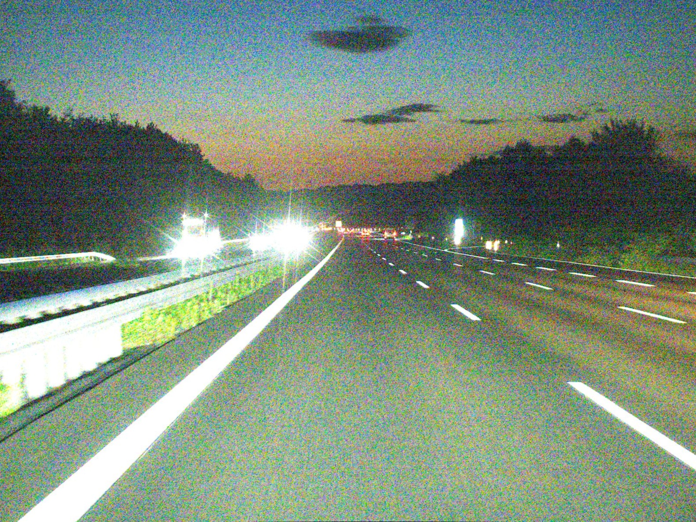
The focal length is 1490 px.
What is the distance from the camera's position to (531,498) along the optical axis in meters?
8.91

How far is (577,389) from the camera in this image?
49.6 feet

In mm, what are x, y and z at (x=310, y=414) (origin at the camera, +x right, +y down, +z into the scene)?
(-321, 1320, 12890)

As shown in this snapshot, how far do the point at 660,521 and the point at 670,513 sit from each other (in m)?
0.24

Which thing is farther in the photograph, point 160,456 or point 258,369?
point 258,369

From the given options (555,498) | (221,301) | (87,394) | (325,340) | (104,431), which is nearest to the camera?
(555,498)

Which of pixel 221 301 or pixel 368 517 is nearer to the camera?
pixel 368 517

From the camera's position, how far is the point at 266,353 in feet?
63.4

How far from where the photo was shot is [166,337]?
2175cm

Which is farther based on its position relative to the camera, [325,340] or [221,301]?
[221,301]

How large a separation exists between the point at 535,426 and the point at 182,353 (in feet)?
25.7

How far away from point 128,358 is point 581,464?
1084 cm

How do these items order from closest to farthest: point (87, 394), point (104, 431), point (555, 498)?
point (555, 498) → point (104, 431) → point (87, 394)

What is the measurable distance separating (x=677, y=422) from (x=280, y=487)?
474cm

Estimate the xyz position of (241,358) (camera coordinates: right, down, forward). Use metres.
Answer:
(-1.33, 1.21, 18.55)

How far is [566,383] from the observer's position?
1572 cm

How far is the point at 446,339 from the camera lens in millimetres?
22372

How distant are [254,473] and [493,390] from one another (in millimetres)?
5757

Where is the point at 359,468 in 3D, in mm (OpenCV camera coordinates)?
(78, 1386, 10031)

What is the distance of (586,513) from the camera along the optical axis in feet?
27.1

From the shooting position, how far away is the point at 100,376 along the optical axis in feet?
56.2

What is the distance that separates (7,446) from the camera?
11102 mm

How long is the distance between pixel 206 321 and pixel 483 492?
16873 mm
